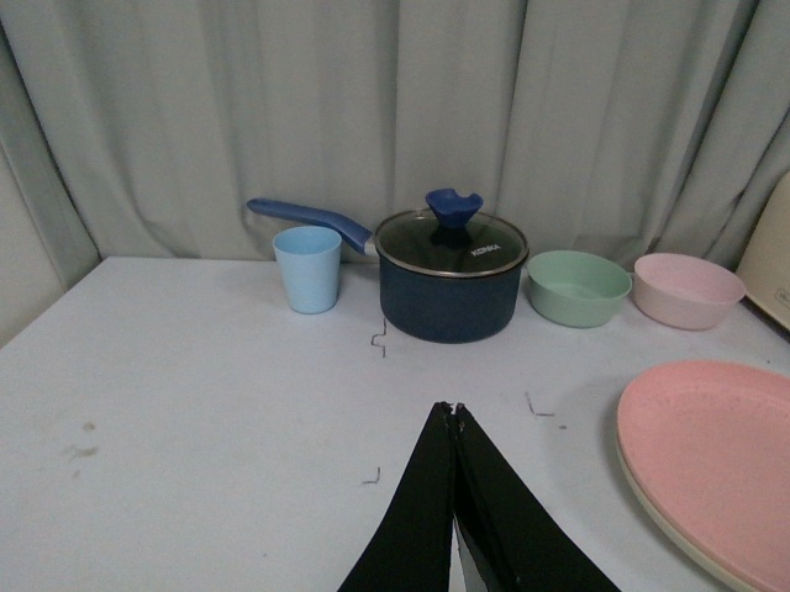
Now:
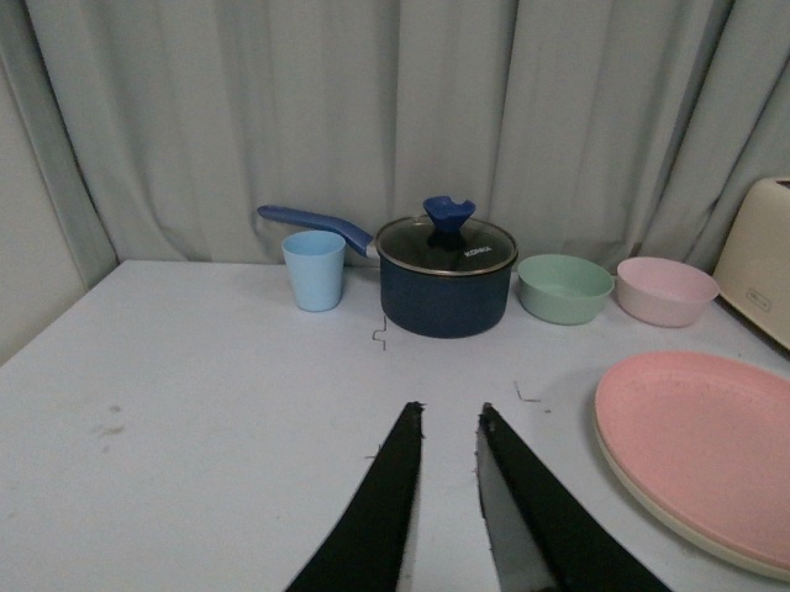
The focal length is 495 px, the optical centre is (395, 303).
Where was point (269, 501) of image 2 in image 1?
[255, 535]
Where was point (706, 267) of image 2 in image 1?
[729, 262]
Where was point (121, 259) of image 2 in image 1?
[103, 256]
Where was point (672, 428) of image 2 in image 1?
[701, 448]
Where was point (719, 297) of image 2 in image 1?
[745, 299]
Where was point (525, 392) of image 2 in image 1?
[537, 405]
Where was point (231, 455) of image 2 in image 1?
[214, 480]
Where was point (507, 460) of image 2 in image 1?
on the gripper
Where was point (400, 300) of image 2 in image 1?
[401, 302]
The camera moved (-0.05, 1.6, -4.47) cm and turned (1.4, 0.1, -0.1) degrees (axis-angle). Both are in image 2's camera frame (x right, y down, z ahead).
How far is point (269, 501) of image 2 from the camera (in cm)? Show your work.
Same point in image 1: (255, 535)
Lens distortion: small
Corrected for the turn = (255, 535) rotated by (-1.4, -0.1, 0.1) degrees = (252, 550)
Disparity in y = 550 - 501 = 49 px
Pixels from centre = 550 - 303 = 247 px
Depth = (focal length * move down - pixels from centre * move ahead) / disparity = (495 * 1.6 - 247 * (-4.47)) / 49 = (792 - (-1104.09)) / 49 = 1896.09 / 49 = 38.7 cm
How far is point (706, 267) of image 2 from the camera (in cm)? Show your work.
Same point in image 1: (729, 262)
Lens distortion: small
Corrected for the turn = (729, 262) rotated by (-1.4, -0.1, 0.1) degrees = (727, 275)
Disparity in x = 727 - 706 = 21 px
Pixels from centre = 727 - 395 = 332 px
Depth = (focal length * move right - pixels from centre * move ahead) / disparity = (495 * (-0.05) - 332 * (-4.47)) / 21 = (-24.75 - (-1484.04)) / 21 = 1459.29 / 21 = 69.5 cm
